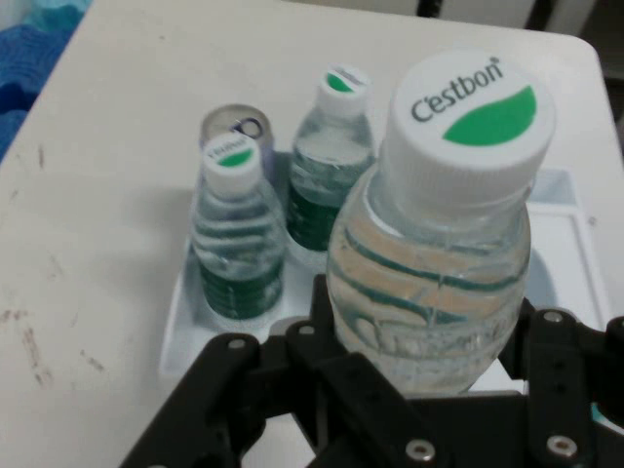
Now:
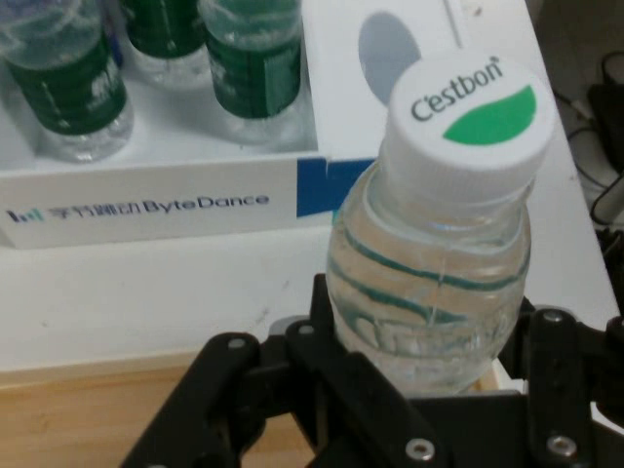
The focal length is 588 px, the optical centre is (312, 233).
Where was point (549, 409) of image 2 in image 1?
on the gripper
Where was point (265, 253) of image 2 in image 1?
hidden
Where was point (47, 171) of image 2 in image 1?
hidden
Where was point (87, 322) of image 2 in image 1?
out of view
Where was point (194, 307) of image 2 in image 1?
out of view
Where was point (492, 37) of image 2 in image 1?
[605, 250]
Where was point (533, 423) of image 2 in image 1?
on the gripper
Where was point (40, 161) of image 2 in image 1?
[198, 331]
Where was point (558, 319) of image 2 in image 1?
on the gripper
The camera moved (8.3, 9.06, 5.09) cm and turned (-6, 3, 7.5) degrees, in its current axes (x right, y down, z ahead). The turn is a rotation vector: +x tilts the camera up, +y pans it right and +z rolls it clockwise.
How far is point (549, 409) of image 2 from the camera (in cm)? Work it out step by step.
In image 1: it moves with the camera, so can't triangulate
Depth ≈ 10.7 cm
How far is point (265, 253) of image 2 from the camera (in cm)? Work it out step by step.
In image 1: hidden, so can't triangulate
Depth ≈ 38.5 cm
